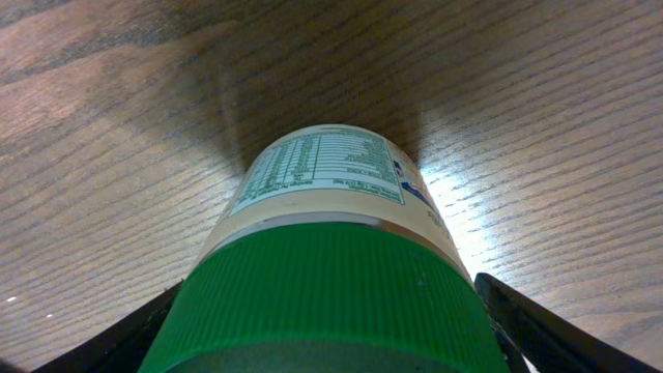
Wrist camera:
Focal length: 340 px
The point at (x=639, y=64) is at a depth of 10.2 cm.
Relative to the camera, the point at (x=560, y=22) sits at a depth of 9.7 cm.
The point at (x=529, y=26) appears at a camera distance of 9.8 cm.
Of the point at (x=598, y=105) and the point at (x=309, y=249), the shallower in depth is the point at (x=309, y=249).
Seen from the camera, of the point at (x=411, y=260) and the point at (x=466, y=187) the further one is the point at (x=466, y=187).
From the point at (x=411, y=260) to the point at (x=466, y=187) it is 7.2 cm.
